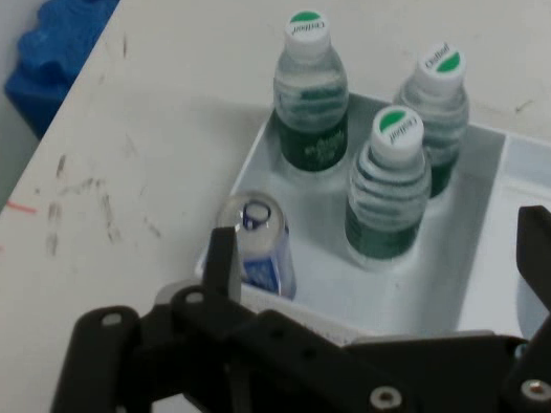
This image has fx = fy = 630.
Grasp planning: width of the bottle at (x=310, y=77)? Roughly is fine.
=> 6 centimeters, roughly.
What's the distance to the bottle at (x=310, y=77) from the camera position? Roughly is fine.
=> That's 46 centimeters.
